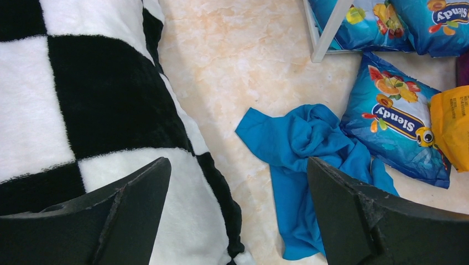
Would translating the gripper in the image's +x direction increase its horizontal distance from the teal-blue cloth at (297, 136)?
A. No B. Yes
A. No
Horizontally, relative to the teal-blue cloth at (297, 136), is the blue bag at (386, 116) left or right in the picture?
A. left B. right
B. right
